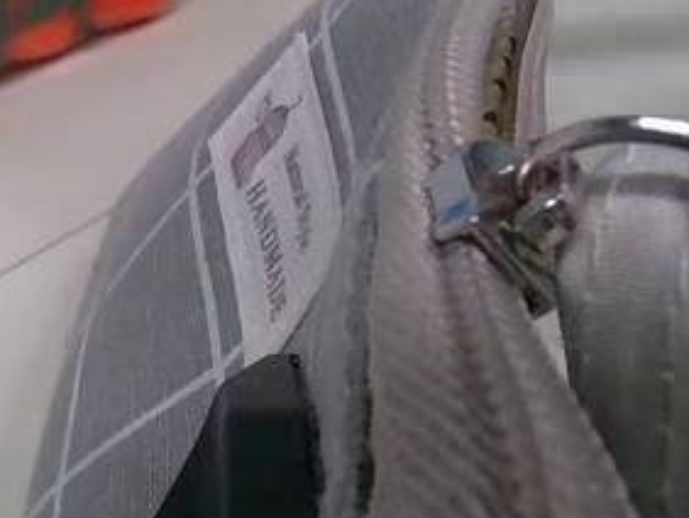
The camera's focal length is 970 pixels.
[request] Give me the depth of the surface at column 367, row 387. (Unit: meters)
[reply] approx. 0.067 meters
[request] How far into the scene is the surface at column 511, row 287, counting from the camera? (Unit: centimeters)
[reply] approx. 6.9 centimeters
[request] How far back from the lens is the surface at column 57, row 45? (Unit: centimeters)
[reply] approx. 39.8 centimeters
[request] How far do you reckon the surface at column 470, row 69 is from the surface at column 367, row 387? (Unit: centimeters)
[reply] approx. 3.8 centimeters
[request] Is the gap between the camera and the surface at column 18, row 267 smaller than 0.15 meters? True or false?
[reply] false
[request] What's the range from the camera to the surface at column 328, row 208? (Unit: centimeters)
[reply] approx. 12.3 centimeters
